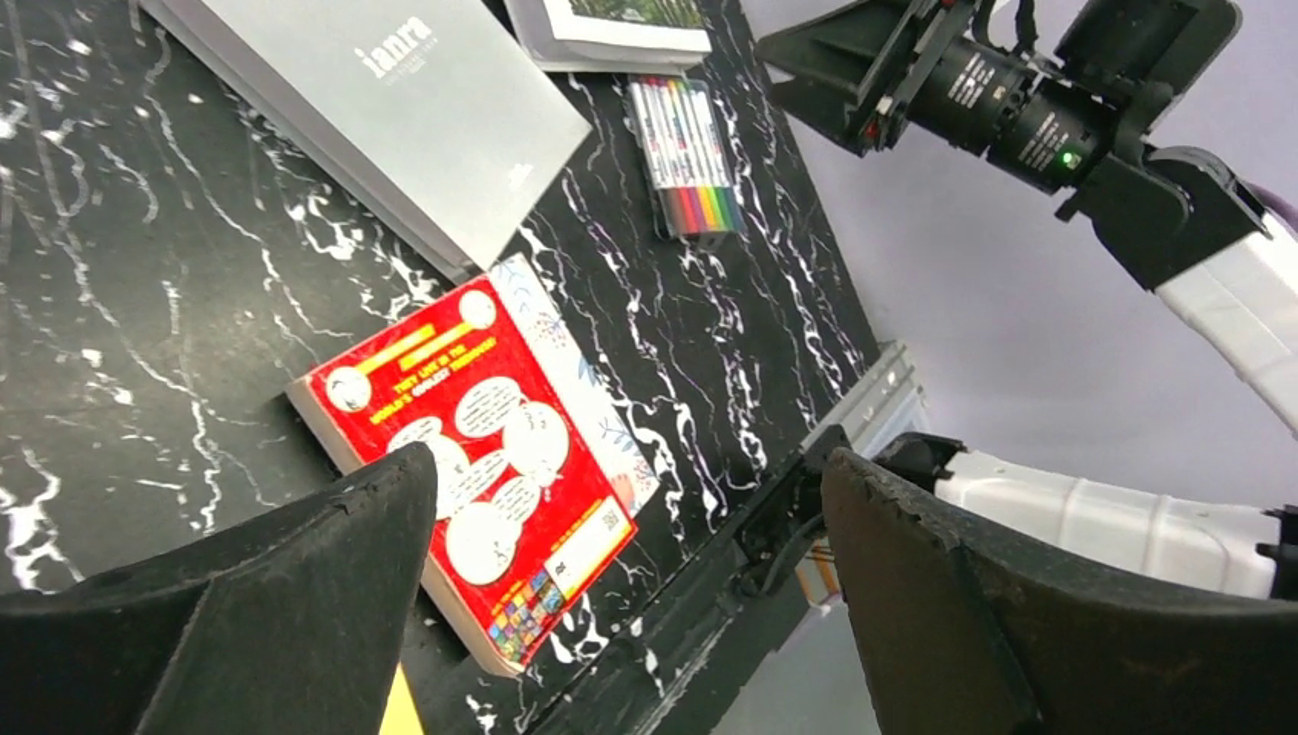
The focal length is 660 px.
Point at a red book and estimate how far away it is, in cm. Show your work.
Pixel: (470, 382)
Opposite edges: (402, 321), (585, 587)
Span in the image = √((585 - 402)² + (587 - 321)²) = 323 px
True span ≈ 19.4 cm
Depth = focal length · true span / span in the image = 660 · 19.4 / 323 = 39.6 cm
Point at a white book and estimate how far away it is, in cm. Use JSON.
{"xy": [623, 37], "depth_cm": 50.6}
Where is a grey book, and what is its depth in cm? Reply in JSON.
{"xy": [394, 83], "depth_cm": 38.4}
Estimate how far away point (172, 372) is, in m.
0.324
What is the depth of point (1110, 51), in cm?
35.1
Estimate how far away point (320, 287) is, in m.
0.377
